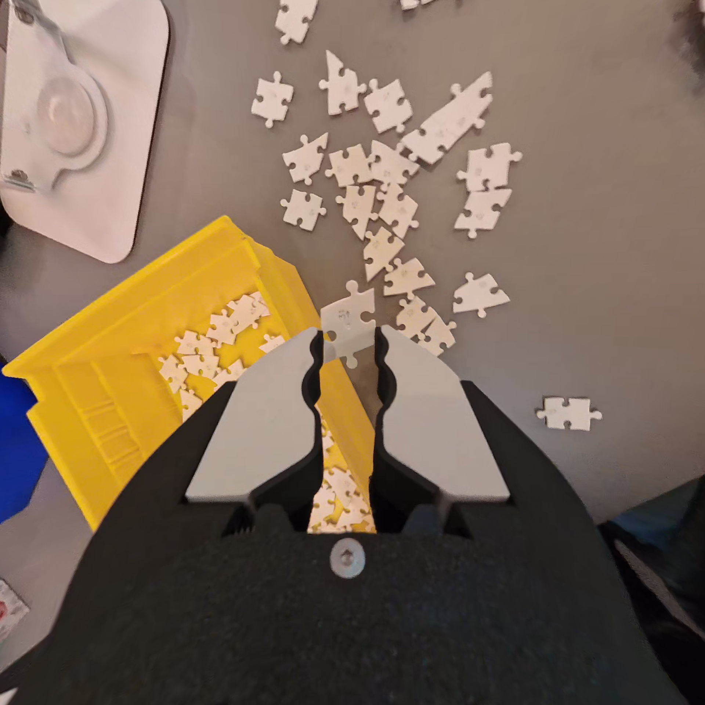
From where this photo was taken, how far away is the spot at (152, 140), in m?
Approximately 0.265 metres.
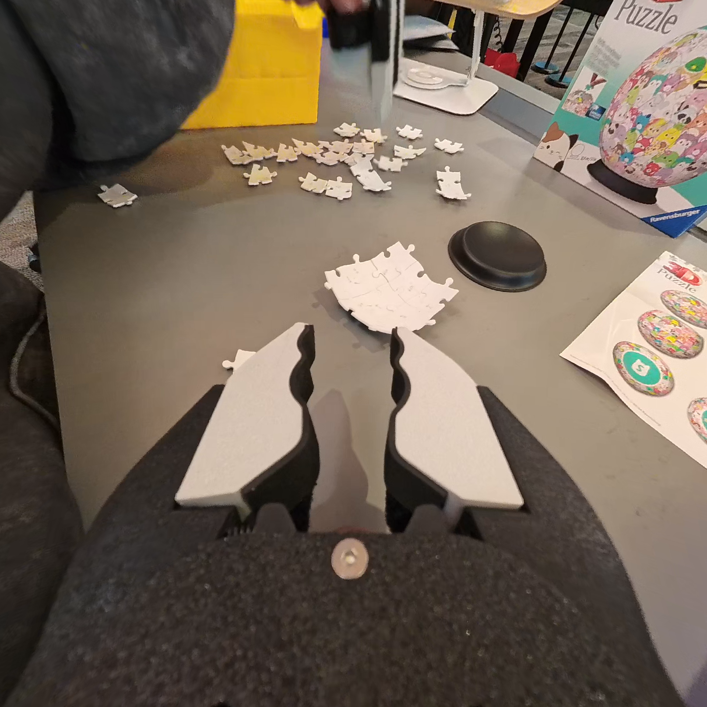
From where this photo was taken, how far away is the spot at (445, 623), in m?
Approximately 0.043 metres.
